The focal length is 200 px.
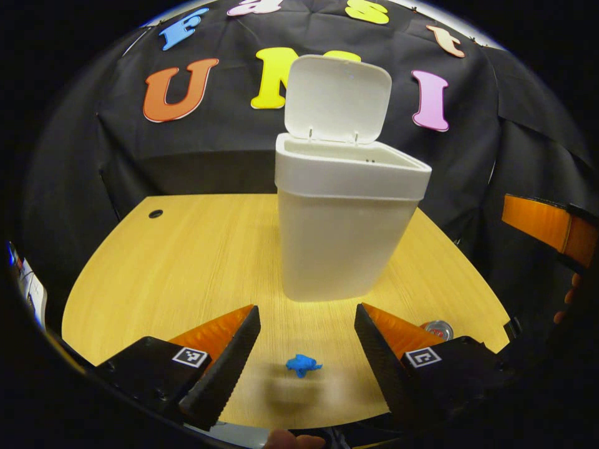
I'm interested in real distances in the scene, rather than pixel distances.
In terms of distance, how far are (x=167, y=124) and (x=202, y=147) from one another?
0.176 metres

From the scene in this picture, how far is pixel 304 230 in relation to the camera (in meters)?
0.206

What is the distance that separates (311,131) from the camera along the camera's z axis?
29.7cm

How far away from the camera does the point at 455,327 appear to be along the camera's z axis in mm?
235

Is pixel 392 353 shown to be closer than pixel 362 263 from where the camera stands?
Yes

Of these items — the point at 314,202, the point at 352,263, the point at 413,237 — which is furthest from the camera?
the point at 413,237

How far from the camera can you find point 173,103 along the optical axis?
432 millimetres

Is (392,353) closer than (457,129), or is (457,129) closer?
(392,353)

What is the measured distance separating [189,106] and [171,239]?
0.467m

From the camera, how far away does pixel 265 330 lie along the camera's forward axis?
24.5 cm

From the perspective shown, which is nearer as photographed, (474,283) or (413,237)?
(474,283)

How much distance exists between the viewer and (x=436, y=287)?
1.047 ft

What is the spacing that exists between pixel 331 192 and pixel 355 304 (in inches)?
8.84

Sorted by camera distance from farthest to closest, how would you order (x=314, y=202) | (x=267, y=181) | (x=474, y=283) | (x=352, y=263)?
(x=267, y=181) > (x=474, y=283) > (x=352, y=263) > (x=314, y=202)

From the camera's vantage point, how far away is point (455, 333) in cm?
22.3

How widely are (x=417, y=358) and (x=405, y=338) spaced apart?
0.095ft

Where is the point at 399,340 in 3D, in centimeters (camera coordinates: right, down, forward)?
(5.4, 7.3, 8.3)

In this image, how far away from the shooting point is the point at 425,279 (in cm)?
33.7

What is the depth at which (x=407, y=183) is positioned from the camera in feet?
0.572

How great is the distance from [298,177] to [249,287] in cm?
23.4

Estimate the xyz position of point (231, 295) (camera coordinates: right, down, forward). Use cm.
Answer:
(-11.3, 13.0, 29.2)

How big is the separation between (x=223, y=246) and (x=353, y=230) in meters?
0.290

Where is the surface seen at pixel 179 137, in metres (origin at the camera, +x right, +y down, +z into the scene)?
(-0.392, -0.317, 0.502)
